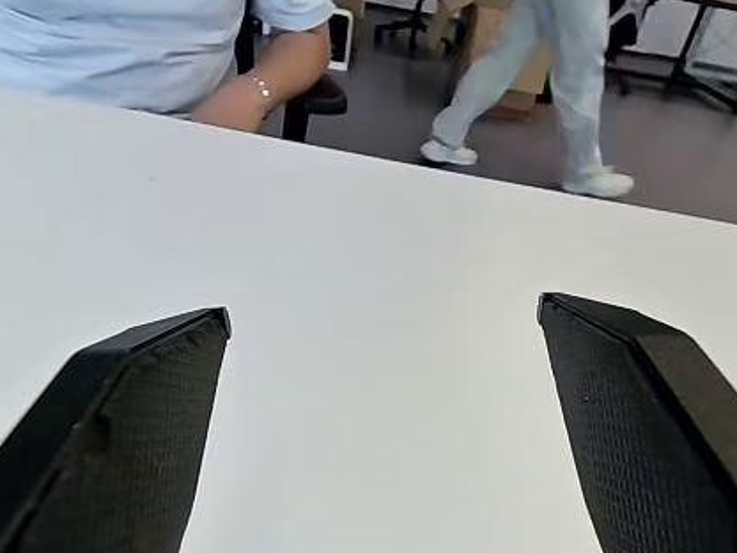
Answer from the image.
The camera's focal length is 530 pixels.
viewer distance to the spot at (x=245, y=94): 77.2 cm
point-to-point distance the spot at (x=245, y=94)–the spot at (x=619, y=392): 78.2 cm
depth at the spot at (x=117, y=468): 6.2 cm
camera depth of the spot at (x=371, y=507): 19.1 cm
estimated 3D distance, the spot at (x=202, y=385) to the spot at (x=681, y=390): 7.0 cm
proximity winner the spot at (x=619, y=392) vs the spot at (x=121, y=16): the spot at (x=619, y=392)
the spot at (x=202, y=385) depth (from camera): 9.0 cm
